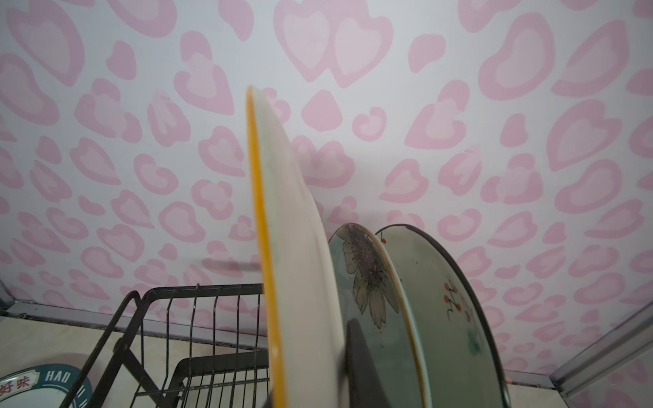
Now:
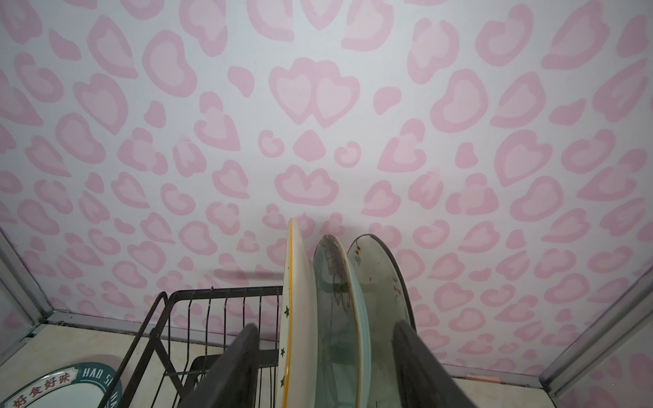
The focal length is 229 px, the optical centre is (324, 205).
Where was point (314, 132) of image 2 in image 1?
[330, 93]
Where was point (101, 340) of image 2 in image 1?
[71, 336]
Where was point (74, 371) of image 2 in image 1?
[35, 375]
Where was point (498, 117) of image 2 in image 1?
[563, 81]
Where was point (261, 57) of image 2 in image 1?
out of view
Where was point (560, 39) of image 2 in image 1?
out of view
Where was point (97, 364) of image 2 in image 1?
[64, 366]
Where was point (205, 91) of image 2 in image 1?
[188, 30]
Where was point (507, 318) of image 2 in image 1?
[529, 318]
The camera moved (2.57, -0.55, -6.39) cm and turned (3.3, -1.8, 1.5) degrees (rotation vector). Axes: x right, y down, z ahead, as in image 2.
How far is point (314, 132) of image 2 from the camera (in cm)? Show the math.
Same point in image 1: (330, 93)
Lens distortion: small
Corrected for the turn = (330, 93) rotated by (-3.3, 1.8, -1.5) degrees = (334, 109)
Parallax in y = 109 - 132 = -23 px
Pixels from centre = 109 - 205 = -96 px
Depth = (focal length × move down - pixels from centre × move ahead) / parallax = (229 × (-0.55) - (-96) × (-6.39)) / (-23) = (-125.95 - 613.44) / (-23) = -739.39 / (-23) = 32.1 cm
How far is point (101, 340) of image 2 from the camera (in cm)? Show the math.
Same point in image 1: (71, 336)
Lens distortion: small, but non-square pixels can throw off triangulation
Estimated depth ≈ 48.8 cm
